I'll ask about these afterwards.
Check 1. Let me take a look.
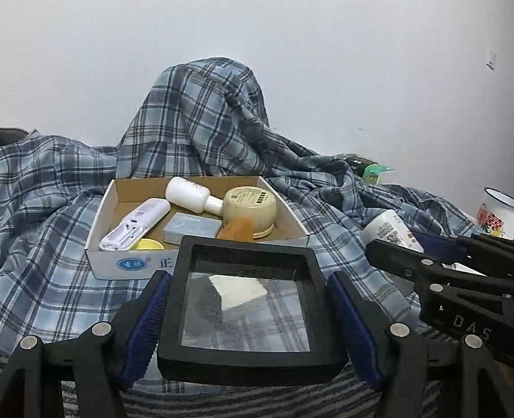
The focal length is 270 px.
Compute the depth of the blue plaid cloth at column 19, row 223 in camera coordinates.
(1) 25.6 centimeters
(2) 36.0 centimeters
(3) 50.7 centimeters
1
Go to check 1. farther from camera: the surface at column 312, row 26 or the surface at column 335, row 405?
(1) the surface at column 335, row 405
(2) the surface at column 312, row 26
2
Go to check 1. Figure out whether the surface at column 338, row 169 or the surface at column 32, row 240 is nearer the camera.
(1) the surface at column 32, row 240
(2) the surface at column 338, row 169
1
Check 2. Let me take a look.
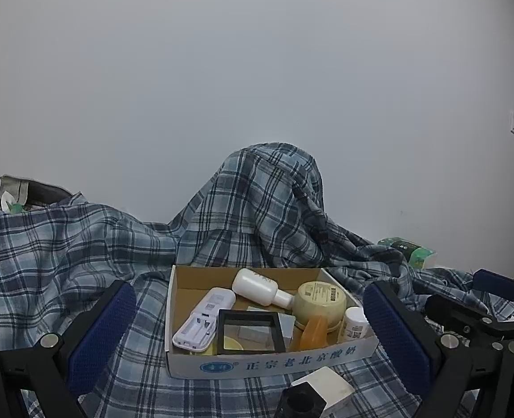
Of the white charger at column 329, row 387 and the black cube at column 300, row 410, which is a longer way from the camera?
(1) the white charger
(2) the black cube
1
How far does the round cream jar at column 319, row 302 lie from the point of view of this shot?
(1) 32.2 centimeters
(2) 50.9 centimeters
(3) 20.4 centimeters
1
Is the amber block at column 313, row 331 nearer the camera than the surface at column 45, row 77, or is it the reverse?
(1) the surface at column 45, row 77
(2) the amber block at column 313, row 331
2
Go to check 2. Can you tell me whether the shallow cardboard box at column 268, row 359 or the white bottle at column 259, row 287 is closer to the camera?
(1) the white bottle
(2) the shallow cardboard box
2
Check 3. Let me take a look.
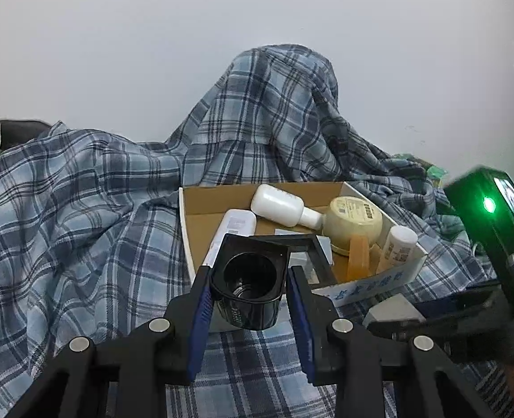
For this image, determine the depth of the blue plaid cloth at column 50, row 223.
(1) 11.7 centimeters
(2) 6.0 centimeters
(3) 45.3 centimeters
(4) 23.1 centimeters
4
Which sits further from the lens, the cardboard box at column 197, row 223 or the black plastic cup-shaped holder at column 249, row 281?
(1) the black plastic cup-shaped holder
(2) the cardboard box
2
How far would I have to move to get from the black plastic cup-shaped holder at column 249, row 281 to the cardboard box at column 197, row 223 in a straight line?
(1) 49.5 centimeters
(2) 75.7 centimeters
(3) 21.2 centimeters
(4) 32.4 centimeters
3
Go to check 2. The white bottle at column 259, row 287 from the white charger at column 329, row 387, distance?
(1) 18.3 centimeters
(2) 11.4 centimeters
1
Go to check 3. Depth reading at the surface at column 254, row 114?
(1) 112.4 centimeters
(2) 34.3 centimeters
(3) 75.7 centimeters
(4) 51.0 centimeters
2
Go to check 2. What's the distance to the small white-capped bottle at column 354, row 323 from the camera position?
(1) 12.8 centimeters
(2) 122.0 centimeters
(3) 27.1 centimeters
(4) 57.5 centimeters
3
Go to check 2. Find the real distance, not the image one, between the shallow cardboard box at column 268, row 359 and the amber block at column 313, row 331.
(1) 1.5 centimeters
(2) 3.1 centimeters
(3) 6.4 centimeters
3
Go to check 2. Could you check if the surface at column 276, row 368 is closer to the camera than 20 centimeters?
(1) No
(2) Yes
1
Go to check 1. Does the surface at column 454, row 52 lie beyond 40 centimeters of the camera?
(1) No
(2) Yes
2
